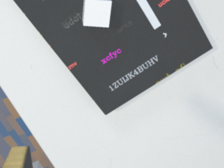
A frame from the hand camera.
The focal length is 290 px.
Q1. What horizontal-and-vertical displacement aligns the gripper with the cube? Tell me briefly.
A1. Just 3 millimetres left and 25 millimetres up.

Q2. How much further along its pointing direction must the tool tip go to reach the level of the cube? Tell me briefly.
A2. 212 millimetres ahead.

